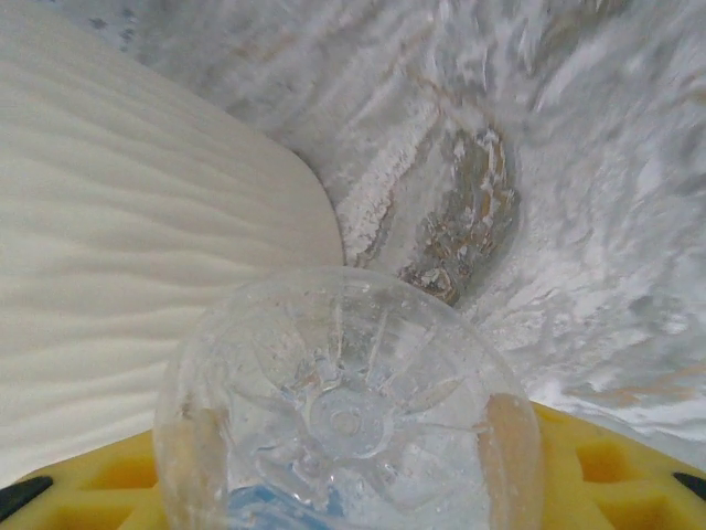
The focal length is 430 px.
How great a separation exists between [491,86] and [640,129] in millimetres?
76

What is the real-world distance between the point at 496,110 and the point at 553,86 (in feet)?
0.094

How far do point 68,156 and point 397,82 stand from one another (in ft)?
0.626

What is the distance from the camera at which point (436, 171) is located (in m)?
0.245

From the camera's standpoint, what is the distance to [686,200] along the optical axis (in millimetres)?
183

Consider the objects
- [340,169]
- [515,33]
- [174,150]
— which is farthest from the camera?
[340,169]

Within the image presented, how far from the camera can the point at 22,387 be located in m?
0.121

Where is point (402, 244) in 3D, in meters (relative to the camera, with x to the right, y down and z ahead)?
(0.028, -0.012, 0.252)

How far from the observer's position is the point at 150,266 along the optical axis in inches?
5.83

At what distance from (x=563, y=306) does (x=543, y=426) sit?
0.472 feet

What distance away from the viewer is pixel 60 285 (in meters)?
0.122

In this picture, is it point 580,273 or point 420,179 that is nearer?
point 580,273

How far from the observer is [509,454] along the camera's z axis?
0.070 meters

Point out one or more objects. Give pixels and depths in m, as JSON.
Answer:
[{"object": "bin wall", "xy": [131, 275], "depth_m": 0.141}]

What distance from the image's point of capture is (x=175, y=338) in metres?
0.160

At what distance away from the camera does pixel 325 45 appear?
29.5cm

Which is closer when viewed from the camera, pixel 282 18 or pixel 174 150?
pixel 174 150

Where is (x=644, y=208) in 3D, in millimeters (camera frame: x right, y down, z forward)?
(129, -26, 190)
